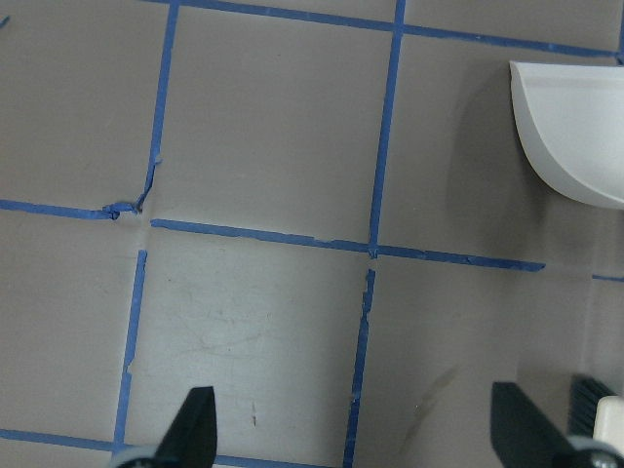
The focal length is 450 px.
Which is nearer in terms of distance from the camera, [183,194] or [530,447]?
[530,447]

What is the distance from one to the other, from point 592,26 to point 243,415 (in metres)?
0.56

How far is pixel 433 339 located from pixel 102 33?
47.7 cm

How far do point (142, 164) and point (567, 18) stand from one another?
48.3 centimetres

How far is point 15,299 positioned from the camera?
47.1 cm

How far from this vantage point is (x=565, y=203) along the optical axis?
48.5 cm

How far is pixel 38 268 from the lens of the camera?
1.549 ft

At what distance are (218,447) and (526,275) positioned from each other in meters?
0.37

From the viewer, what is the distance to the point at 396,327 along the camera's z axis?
47.8 centimetres

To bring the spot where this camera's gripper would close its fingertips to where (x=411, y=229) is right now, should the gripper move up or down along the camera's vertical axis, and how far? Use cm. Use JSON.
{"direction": "up", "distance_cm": 6.4}

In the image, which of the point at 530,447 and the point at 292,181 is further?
the point at 292,181

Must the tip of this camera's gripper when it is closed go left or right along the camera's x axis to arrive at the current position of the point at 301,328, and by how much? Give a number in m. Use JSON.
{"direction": "left", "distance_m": 0.026}

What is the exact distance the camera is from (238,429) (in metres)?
0.47

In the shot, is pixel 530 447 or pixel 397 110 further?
pixel 397 110

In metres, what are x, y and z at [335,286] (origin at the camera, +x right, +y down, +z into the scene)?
(0.022, 0.053, 0.478)

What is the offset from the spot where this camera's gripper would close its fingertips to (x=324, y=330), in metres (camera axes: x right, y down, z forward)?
(-0.002, 0.042, 0.316)

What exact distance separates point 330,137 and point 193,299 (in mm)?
223

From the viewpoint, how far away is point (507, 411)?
133mm

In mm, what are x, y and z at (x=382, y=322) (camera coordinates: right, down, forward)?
(72, 91, 478)

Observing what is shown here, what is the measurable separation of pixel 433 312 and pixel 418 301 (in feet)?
0.06

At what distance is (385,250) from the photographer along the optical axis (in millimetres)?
480

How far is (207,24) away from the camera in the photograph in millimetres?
480

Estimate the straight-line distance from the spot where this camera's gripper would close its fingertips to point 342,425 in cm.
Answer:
34.6

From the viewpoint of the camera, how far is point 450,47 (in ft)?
1.59

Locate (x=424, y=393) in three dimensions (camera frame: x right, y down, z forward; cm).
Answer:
(11.6, 16.6, 47.7)
